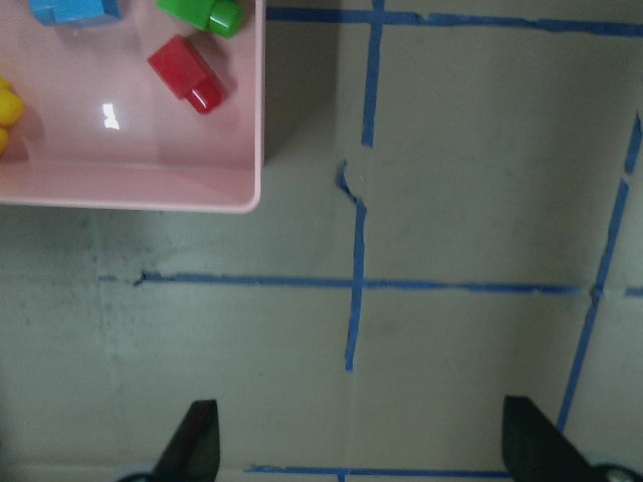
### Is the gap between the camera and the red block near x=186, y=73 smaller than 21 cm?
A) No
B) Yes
A) No

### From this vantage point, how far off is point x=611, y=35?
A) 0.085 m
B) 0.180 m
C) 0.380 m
C) 0.380 m

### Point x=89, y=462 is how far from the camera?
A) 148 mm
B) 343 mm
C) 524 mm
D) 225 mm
C) 524 mm

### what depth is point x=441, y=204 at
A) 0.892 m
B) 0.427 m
B) 0.427 m

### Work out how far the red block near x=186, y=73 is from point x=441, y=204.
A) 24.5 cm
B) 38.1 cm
A) 24.5 cm

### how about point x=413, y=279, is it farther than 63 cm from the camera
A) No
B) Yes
A) No

